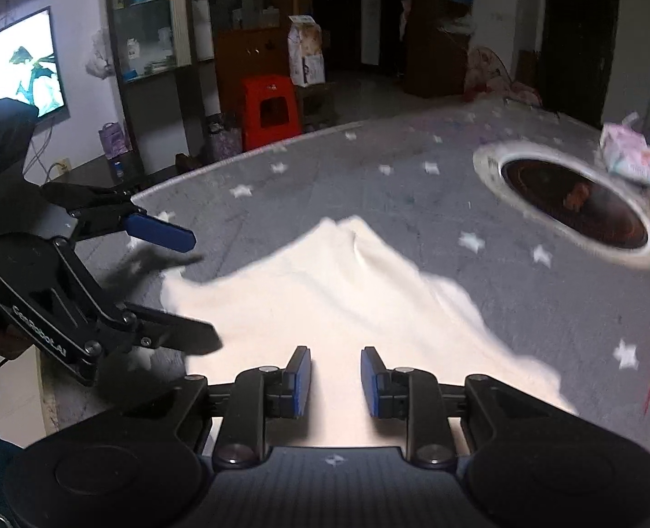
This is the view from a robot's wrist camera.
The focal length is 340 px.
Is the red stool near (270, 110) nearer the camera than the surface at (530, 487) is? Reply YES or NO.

NO.

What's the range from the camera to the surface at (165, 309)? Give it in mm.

220

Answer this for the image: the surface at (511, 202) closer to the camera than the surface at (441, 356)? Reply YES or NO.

NO.

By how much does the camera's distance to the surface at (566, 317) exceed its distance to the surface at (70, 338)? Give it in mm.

105

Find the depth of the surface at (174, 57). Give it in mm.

1318

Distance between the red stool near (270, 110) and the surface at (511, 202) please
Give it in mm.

1821

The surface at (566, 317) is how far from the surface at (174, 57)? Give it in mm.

1785

